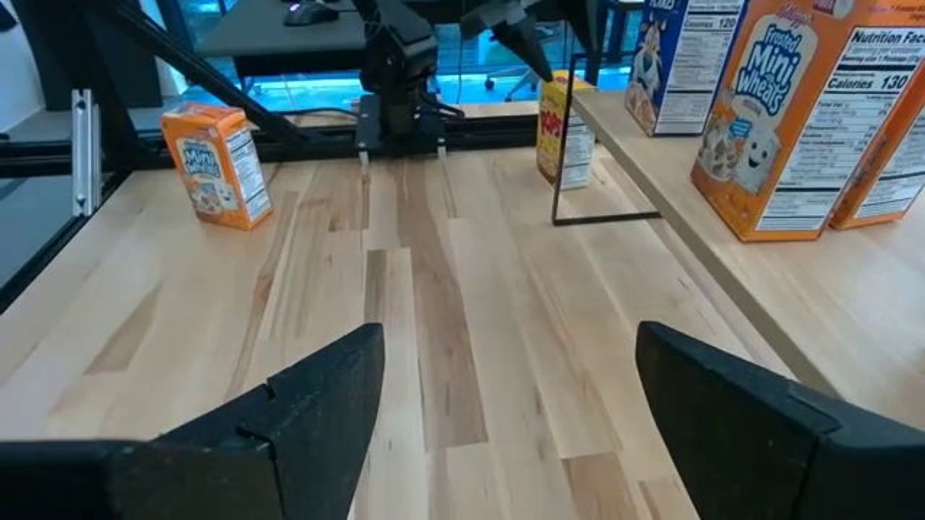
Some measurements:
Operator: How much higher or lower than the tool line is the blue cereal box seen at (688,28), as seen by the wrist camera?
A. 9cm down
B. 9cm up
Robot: B
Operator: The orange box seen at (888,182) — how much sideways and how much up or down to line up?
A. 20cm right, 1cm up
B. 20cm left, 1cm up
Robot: A
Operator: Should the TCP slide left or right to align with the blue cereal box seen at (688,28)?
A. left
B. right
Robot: B
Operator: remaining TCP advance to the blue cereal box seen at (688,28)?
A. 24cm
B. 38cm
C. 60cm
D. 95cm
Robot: A
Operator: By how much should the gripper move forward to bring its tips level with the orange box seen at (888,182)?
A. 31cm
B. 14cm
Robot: B
